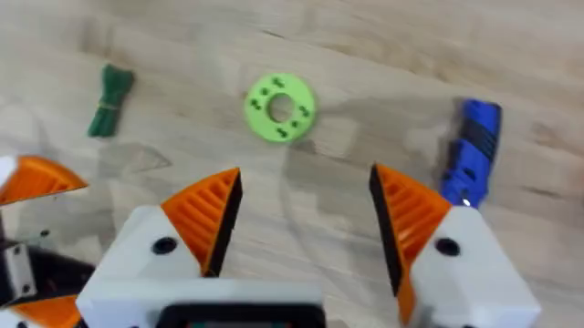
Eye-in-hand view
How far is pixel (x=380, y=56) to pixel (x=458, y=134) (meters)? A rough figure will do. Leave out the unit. 0.14
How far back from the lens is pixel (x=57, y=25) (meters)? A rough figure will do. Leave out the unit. 0.46
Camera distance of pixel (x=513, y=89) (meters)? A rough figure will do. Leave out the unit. 0.42
